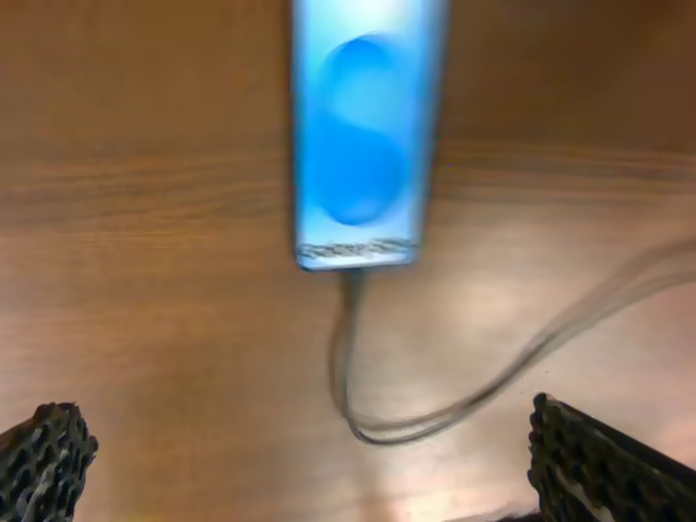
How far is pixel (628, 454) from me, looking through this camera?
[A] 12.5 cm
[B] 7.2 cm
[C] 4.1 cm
[B] 7.2 cm
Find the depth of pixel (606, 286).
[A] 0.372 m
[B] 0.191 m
[A] 0.372 m
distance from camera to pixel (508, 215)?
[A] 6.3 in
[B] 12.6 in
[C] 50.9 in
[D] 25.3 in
[B] 12.6 in
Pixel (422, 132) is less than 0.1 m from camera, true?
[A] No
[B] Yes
[A] No
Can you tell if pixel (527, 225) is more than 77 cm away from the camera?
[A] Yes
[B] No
[B] No
